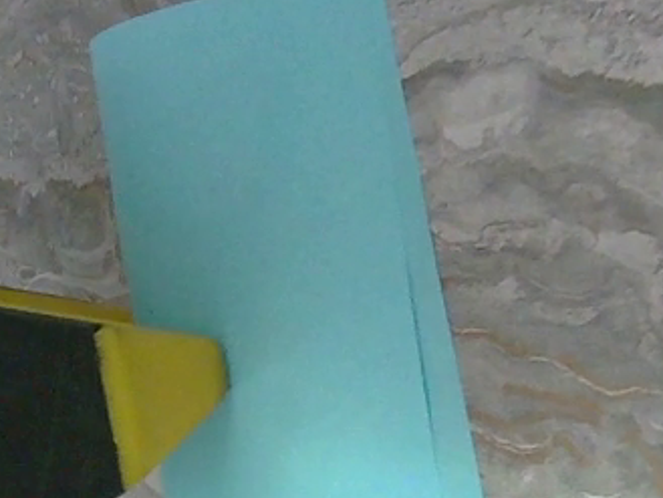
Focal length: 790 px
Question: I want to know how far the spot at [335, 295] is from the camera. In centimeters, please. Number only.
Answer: 19.5

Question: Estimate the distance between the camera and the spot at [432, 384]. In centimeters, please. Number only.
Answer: 17.6

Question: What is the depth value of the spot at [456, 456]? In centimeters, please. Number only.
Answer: 17.2

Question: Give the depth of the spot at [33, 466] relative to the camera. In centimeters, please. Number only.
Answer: 15.9

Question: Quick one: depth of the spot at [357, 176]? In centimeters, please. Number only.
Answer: 18.9

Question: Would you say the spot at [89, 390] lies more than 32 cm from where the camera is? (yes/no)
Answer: no

